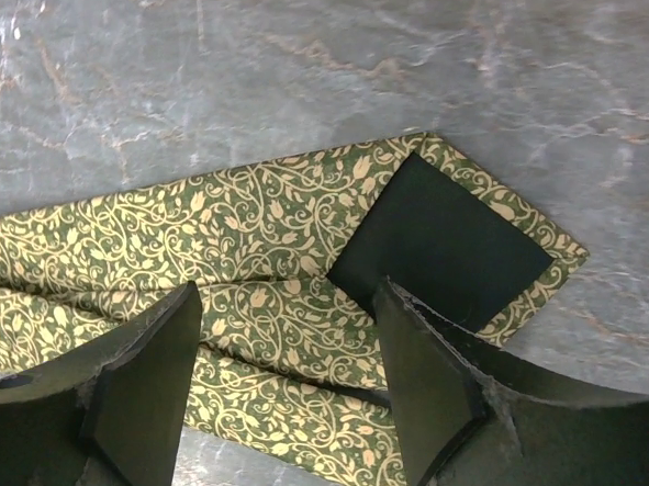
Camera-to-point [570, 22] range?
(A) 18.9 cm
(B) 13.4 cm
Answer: (B)
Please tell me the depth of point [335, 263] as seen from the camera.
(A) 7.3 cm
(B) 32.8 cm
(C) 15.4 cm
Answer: (C)
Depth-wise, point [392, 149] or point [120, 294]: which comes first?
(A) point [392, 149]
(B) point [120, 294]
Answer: (A)
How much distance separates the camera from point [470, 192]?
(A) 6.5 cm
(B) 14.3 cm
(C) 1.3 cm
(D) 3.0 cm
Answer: (B)
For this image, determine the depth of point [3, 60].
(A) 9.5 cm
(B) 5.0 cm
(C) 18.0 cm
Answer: (C)
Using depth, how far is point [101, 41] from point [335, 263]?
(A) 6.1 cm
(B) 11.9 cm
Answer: (B)
